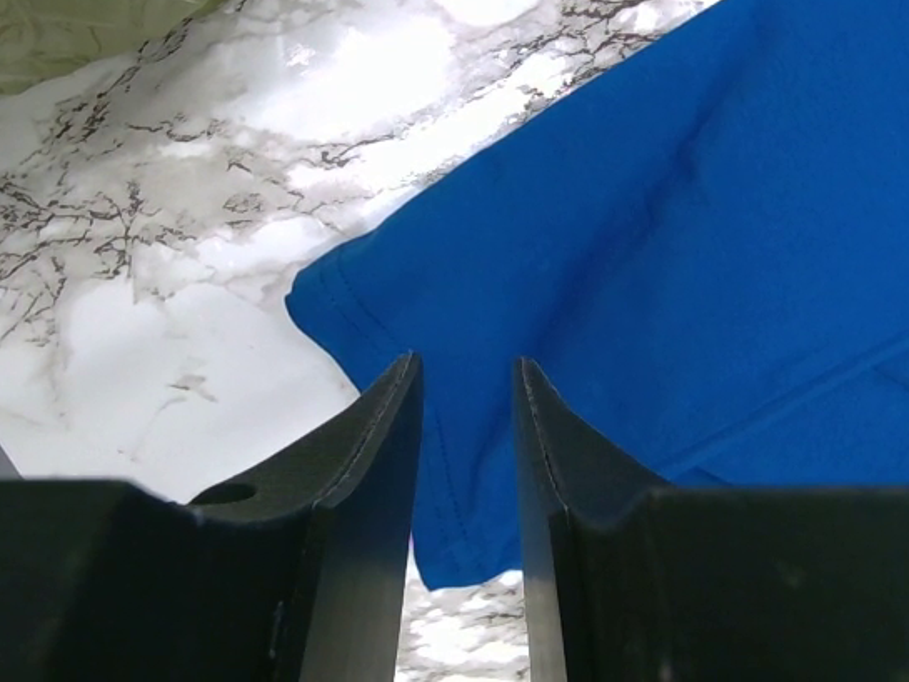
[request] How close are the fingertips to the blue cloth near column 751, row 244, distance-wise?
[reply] 11.2 centimetres
